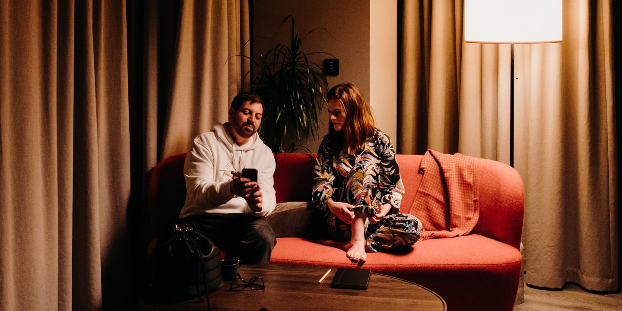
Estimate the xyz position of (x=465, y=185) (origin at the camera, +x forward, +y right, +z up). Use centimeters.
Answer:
(235, 76, -15)

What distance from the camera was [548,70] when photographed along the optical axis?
269 cm

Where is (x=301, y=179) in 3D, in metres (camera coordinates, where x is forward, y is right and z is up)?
(2.60, -0.05, -0.13)

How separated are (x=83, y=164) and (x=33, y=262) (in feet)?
1.53

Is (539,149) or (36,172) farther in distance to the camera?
(539,149)

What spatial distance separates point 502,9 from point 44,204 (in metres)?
2.29

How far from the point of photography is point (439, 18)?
9.94 feet

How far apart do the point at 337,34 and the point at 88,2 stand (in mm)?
1502

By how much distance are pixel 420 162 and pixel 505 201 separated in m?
0.49

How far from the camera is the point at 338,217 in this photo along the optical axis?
2203 millimetres

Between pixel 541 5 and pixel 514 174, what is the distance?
0.88 metres

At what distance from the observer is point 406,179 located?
8.23ft

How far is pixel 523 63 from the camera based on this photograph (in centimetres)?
279

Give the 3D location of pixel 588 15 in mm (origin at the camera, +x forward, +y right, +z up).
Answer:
(2562, 1485, 751)

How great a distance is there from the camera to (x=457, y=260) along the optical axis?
191 cm

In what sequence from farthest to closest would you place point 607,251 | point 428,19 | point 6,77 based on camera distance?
1. point 428,19
2. point 607,251
3. point 6,77

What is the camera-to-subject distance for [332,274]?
1.53 meters

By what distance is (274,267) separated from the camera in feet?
5.39

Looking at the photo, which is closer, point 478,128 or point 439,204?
point 439,204

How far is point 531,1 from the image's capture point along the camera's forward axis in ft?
7.91

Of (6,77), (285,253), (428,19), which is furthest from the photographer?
(428,19)

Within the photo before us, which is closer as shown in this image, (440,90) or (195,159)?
(195,159)

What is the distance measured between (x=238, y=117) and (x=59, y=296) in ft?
3.52
